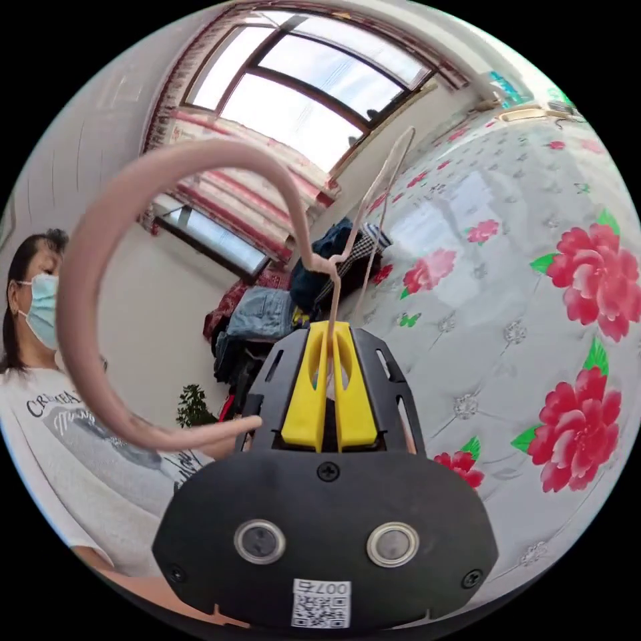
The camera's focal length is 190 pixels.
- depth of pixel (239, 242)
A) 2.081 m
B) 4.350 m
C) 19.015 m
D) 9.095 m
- A
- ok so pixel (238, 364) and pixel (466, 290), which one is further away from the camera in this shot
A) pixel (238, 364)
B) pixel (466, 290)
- A
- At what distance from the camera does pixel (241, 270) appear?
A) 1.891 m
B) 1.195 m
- A
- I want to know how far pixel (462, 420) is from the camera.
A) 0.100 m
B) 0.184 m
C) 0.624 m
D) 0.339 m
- B
